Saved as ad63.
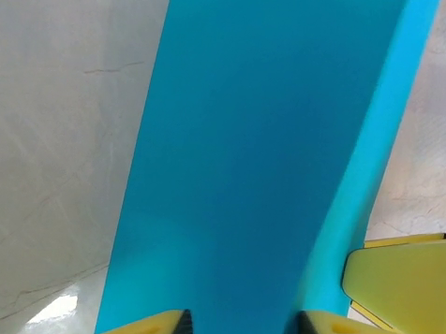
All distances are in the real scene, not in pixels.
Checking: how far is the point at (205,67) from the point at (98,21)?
Approx. 29 mm.

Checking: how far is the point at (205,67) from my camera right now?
Approx. 104 mm.

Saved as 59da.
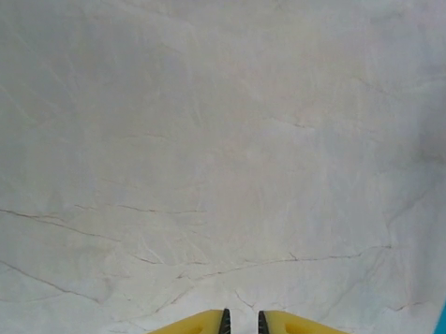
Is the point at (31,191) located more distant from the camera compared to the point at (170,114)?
No.

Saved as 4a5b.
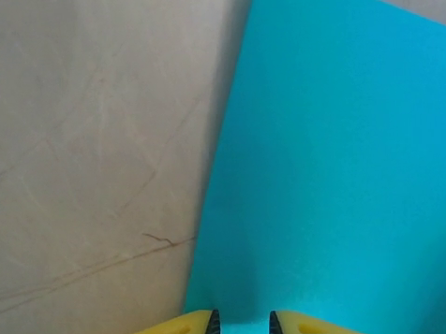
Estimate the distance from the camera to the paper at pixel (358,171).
Approx. 101 mm.

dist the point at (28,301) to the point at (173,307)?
Approx. 32 mm.

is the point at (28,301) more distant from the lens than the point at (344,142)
No.

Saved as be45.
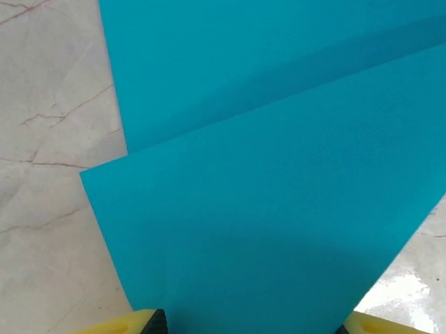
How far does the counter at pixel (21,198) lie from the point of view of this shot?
Approx. 99 mm.

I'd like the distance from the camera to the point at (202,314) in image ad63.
Approx. 92 mm.

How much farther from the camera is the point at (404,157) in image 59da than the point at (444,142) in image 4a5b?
165 mm.

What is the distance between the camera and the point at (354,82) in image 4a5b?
Approx. 93 mm.

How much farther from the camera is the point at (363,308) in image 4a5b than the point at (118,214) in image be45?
21 mm.

